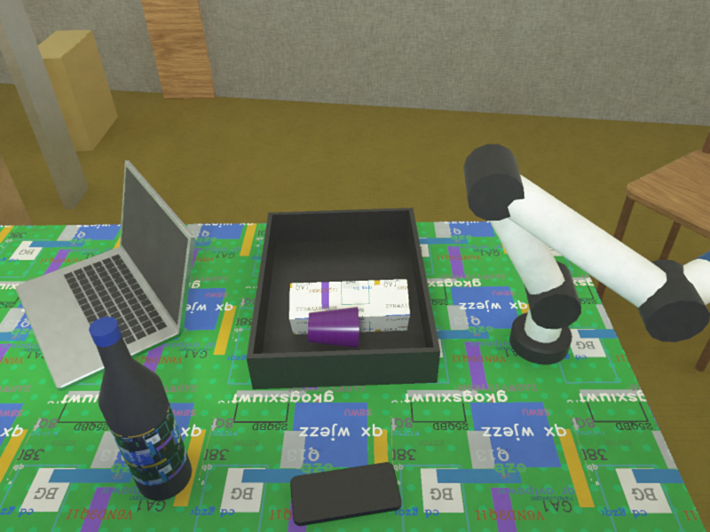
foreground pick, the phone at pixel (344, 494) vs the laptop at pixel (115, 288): The phone
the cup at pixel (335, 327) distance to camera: 0.93 metres
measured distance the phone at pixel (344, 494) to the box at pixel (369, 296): 0.33 metres
